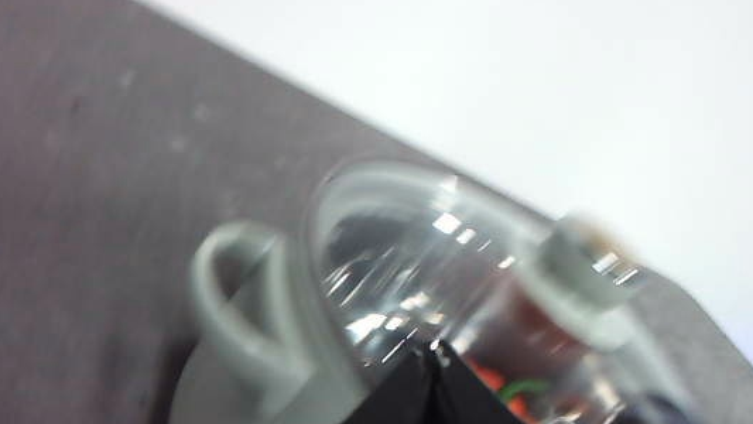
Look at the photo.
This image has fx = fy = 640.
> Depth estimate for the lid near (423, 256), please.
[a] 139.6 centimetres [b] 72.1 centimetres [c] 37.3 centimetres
[c] 37.3 centimetres
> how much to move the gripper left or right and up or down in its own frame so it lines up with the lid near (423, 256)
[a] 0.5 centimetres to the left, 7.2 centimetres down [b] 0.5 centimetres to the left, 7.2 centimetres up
[a] 0.5 centimetres to the left, 7.2 centimetres down
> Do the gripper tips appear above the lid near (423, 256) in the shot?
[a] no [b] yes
[a] no
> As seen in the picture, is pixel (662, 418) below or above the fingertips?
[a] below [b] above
[a] below
